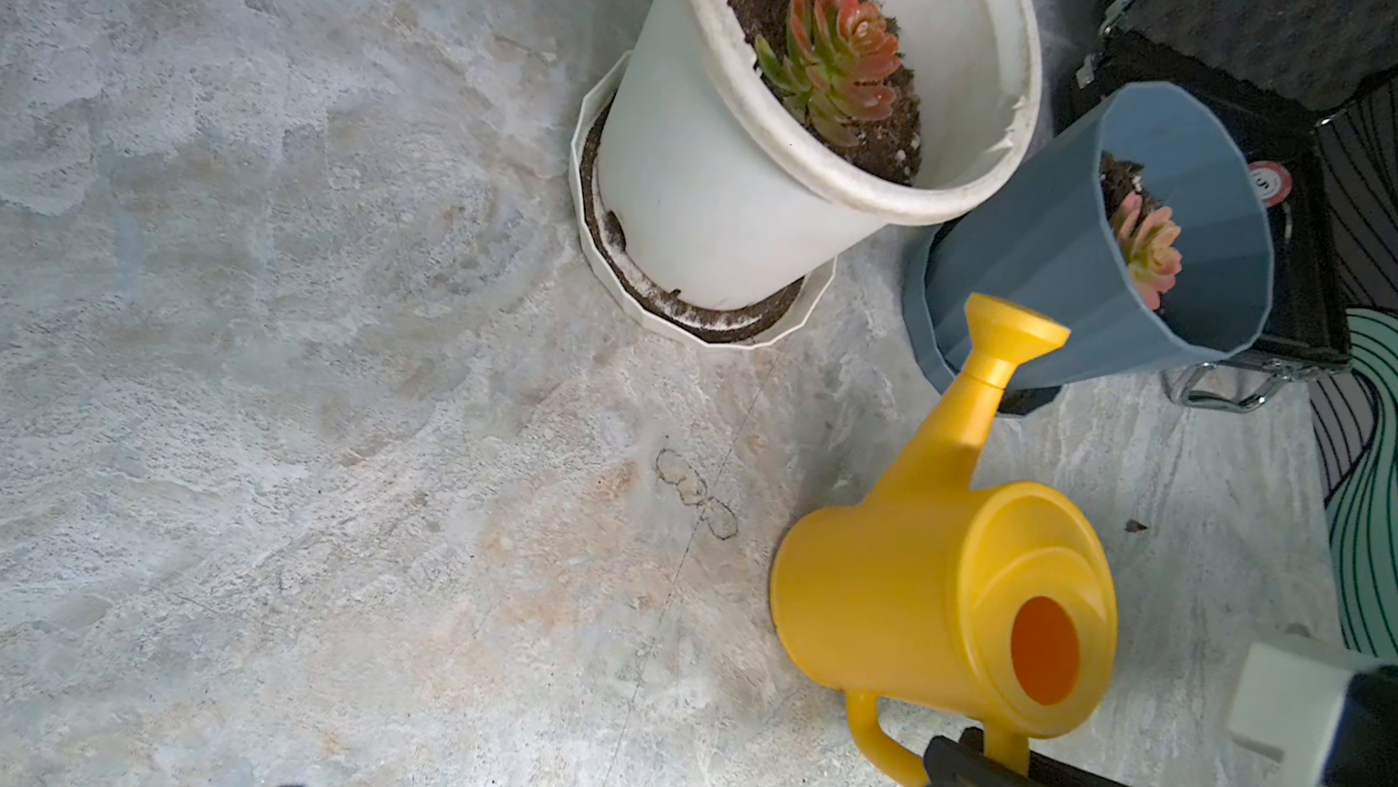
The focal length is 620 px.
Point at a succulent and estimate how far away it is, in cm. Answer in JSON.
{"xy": [844, 55], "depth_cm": 25.4}
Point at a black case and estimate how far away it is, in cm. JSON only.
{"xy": [1278, 5], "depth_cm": 46.4}
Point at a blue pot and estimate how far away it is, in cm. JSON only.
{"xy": [1033, 251], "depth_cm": 32.3}
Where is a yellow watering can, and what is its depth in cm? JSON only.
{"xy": [941, 595], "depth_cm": 23.6}
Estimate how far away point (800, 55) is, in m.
0.26
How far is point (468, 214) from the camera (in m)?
0.31
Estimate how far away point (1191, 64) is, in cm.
50.1
